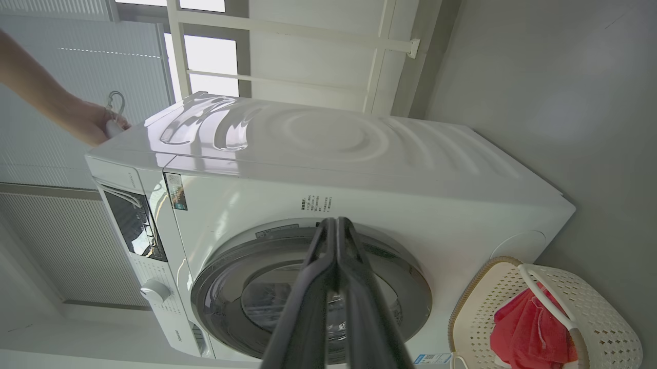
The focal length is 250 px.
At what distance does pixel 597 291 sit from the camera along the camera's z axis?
39.5cm

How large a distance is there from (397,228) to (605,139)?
387mm

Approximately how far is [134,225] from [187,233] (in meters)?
0.090

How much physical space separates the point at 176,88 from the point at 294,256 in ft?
4.669

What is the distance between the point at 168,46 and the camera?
1262mm

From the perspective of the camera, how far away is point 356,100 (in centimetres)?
137.3

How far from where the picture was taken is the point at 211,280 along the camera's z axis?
0.443m

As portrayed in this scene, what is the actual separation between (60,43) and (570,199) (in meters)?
2.185

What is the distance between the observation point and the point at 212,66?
50.94 inches

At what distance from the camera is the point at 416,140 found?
1.983ft

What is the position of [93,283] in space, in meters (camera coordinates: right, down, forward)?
(-2.061, 0.705, 2.150)

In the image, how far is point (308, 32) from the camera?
104.2 centimetres

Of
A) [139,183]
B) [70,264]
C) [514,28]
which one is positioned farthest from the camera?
[70,264]

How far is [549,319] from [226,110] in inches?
30.03

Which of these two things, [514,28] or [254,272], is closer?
[254,272]

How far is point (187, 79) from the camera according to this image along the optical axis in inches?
45.79

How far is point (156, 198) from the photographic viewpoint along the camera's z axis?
38.6 cm

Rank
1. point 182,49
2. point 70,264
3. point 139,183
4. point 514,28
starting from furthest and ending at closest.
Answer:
point 70,264, point 182,49, point 514,28, point 139,183

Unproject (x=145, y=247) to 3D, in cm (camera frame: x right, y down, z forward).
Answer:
(-32.9, 8.0, 44.8)

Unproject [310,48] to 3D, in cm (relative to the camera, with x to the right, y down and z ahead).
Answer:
(-8.5, -76.6, 123.4)

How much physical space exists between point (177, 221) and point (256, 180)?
0.160 meters

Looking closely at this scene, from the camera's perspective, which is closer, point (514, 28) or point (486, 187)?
point (486, 187)

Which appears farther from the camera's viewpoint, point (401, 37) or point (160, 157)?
point (401, 37)
